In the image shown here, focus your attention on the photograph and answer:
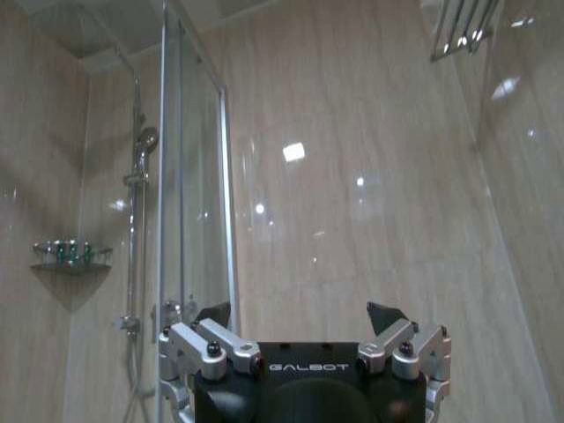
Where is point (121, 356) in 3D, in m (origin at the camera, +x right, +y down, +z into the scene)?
(-0.708, 0.459, 1.248)

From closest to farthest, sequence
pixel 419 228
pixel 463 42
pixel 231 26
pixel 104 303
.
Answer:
pixel 463 42, pixel 419 228, pixel 104 303, pixel 231 26

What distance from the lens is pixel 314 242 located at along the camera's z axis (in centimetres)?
118.9

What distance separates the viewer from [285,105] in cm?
135.5

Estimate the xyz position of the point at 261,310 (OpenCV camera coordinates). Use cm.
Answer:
(-9.1, 28.9, 117.3)

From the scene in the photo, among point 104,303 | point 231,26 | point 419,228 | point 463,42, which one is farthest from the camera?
point 231,26

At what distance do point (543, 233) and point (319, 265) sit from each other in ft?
2.321

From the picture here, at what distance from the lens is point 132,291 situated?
1.300m

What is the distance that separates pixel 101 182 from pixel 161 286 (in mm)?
948

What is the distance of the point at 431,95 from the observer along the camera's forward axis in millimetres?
1221

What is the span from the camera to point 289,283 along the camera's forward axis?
1174 millimetres

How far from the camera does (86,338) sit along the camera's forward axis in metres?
1.301

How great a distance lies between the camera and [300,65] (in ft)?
4.544

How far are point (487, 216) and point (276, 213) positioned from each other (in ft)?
2.684

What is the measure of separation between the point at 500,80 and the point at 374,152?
1.480 feet

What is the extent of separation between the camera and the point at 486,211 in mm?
1075

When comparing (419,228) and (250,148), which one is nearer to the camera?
(419,228)

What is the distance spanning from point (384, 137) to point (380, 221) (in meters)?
0.280

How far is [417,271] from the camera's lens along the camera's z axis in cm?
108.2

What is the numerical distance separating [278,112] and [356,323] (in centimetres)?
78.5

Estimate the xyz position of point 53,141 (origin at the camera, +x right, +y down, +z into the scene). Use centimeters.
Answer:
(-111.8, -27.2, 139.2)

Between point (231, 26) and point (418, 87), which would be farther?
point (231, 26)

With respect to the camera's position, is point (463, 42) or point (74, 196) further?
point (74, 196)
